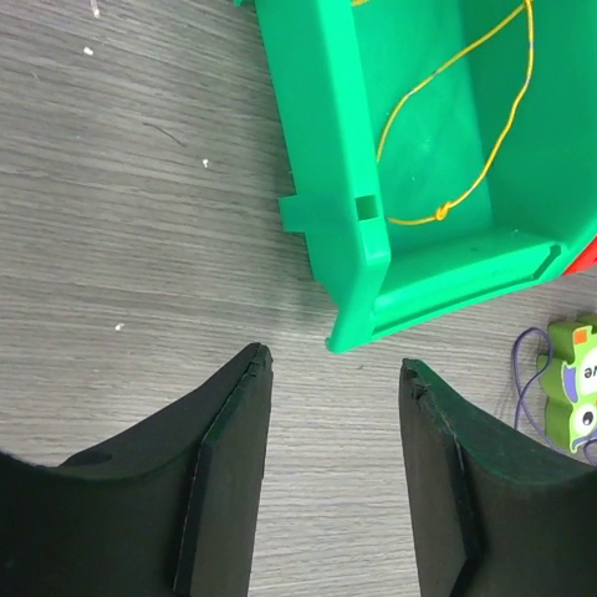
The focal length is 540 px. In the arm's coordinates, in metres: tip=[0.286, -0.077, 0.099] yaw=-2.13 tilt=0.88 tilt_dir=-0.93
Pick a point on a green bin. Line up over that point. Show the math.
Green bin: at (340, 224)
Going straight down, the gripper lands at: (251, 329)
Error right in the image ≈ 0.012 m
Error up in the image ≈ 0.042 m
Image right, in the arm's axes = (cos(yaw), sin(yaw)) = (cos(-2.13), sin(-2.13)) = (-0.531, -0.848)
Image up, in the arm's axes = (-sin(yaw), cos(yaw)) = (0.848, -0.531)
Move = error right * image right + error up * image up = 0.012 * (-0.531, -0.848) + 0.042 * (0.848, -0.531) = (0.029, -0.032) m
New position = tip + move = (0.286, -0.077) + (0.029, -0.032) = (0.315, -0.109) m
Distance to move = sqrt(0.029^2 + (-0.032)^2) = 0.043 m
Already lined up (within 0.02 m)? 0.043 >= 0.02, so no
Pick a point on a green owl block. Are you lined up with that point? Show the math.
Green owl block: at (591, 379)
Going straight down, the gripper lands at: (251, 329)
Error right in the image ≈ 0.183 m
Error up in the image ≈ -0.034 m
Image right, in the arm's axes = (cos(yaw), sin(yaw)) = (cos(-2.13), sin(-2.13)) = (-0.531, -0.848)
Image up, in the arm's axes = (-sin(yaw), cos(yaw)) = (0.848, -0.531)
Move = error right * image right + error up * image up = 0.183 * (-0.531, -0.848) + (-0.034) * (0.848, -0.531) = (-0.126, -0.137) m
New position = tip + move = (0.286, -0.077) + (-0.126, -0.137) = (0.160, -0.214) m
Distance to move = sqrt((-0.126)^2 + (-0.137)^2) = 0.186 m
Lined up (within 0.02 m)? 0.186 >= 0.02, so no
